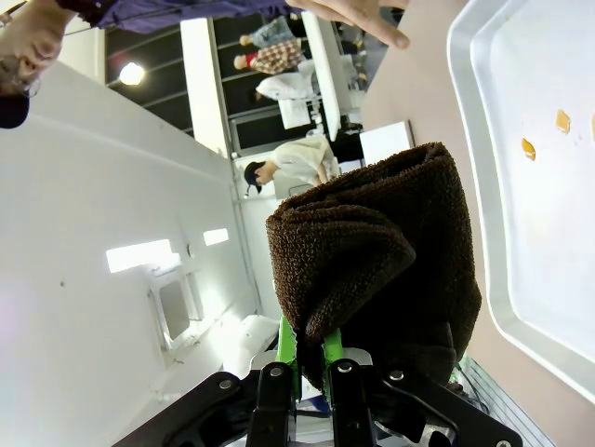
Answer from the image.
Operator: the depth at the point at (410,355)? Reply in plain English.
Robot: Its depth is about 0.13 metres.
Operator: Depth estimate for the point at (413,34), please. Reply in plain English.
Robot: It's 0.48 metres away.
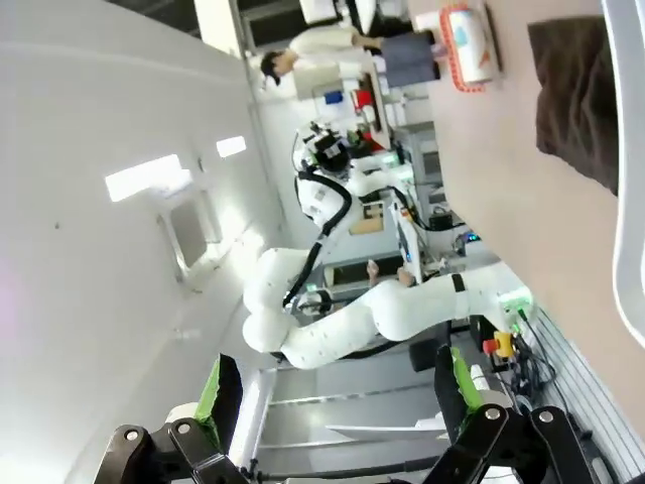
Operator: the depth at the point at (247,46)? Reply in plain English.
Robot: Its depth is about 5.72 metres.
Operator: Depth estimate for the point at (44,335), please. Reply in plain English.
Robot: It's 1.41 metres away.
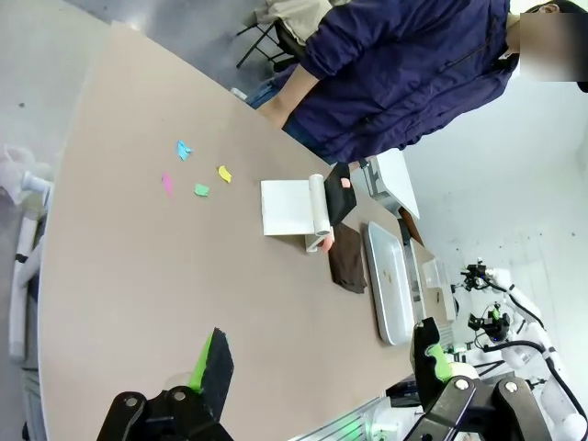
Operator: the depth at the point at (514,42)? Reply in plain English.
Robot: Its depth is about 0.62 metres.
Operator: Depth estimate for the point at (227,204), please. Reply in plain English.
Robot: It's 0.49 metres away.
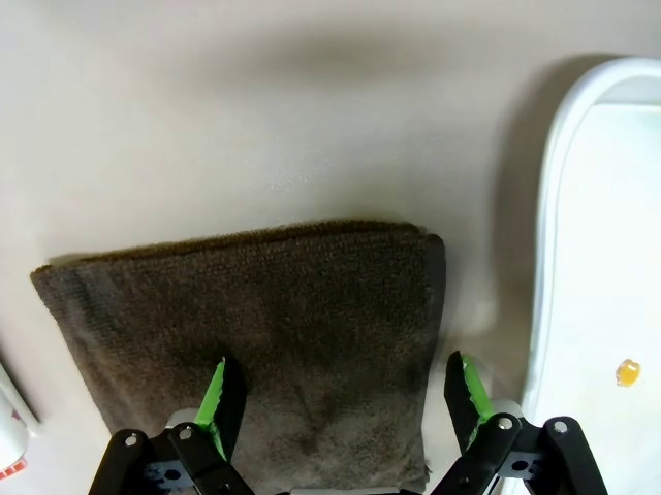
Operator: the depth at the point at (629,240)? Reply in plain English.
Robot: Its depth is about 0.13 metres.
Operator: Depth estimate for the point at (650,316), please. Reply in plain English.
Robot: It's 0.14 metres away.
